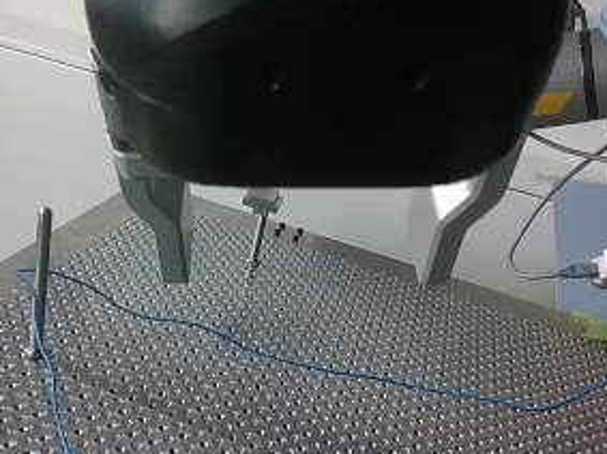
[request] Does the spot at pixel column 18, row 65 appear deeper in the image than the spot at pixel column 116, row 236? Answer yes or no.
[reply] yes
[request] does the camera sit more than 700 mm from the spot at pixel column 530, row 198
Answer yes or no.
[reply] yes
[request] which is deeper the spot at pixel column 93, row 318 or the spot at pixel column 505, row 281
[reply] spot at pixel column 505, row 281
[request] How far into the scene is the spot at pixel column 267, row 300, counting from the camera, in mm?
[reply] 807
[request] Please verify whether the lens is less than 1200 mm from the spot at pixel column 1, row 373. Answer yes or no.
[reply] yes
